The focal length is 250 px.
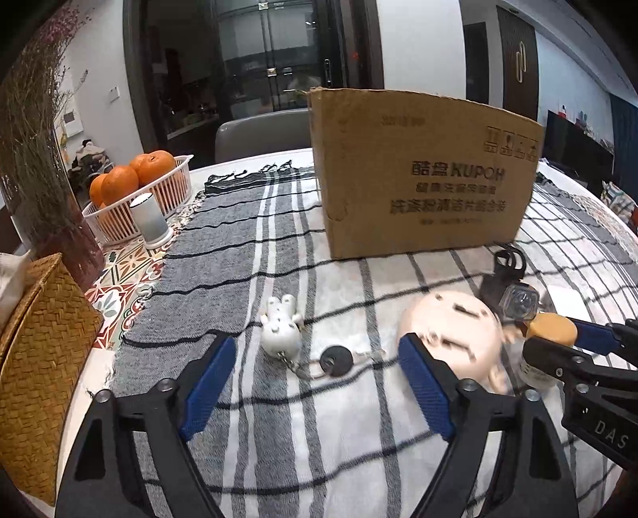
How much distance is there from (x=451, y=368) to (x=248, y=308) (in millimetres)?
157

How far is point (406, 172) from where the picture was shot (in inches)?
6.72

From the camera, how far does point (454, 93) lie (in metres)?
1.077

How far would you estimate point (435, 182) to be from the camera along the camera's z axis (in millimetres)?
176

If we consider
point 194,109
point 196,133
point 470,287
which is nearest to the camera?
point 470,287

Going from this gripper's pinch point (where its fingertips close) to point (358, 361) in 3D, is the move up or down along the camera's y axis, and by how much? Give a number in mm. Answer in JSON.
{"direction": "down", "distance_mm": 25}

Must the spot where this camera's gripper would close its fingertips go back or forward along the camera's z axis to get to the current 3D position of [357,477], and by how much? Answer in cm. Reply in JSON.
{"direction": "back", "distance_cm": 3.5}

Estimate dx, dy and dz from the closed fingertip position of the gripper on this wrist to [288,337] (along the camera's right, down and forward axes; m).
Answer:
(-0.017, 0.006, 0.017)

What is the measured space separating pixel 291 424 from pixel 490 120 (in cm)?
26.8

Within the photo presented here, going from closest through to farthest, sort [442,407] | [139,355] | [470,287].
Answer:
[442,407] → [139,355] → [470,287]

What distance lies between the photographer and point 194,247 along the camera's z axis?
276mm

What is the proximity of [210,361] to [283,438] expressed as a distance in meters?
0.073

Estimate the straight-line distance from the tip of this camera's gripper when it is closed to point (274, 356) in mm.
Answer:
41

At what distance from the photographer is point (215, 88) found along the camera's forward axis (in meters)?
1.090

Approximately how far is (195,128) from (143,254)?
90.00 inches

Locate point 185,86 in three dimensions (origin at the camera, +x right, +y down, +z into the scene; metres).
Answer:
(-1.799, -2.545, 2.301)

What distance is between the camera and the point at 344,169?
6.66 inches

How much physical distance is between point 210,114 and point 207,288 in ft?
10.843

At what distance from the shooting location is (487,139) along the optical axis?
14.6cm

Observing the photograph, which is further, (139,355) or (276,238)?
(276,238)

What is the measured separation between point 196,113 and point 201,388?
11.805 feet

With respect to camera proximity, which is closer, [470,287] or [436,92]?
[470,287]

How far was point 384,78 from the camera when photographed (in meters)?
1.055

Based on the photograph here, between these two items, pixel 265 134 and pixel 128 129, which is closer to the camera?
pixel 265 134

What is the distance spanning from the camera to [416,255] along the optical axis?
0.229m

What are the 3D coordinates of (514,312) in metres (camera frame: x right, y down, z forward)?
(0.140, 0.029, 0.129)

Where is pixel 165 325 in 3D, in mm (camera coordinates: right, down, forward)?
(-135, 49, 186)
